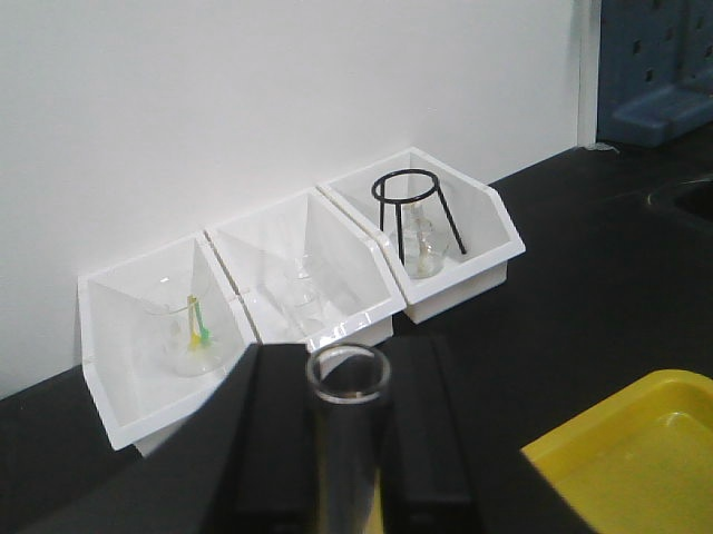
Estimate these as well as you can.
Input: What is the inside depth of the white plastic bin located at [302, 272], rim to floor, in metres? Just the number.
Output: 0.10
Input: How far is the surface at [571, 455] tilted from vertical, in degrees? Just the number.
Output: 15
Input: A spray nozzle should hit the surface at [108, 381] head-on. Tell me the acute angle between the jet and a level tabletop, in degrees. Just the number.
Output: 5
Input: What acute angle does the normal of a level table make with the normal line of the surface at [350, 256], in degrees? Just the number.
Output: 83
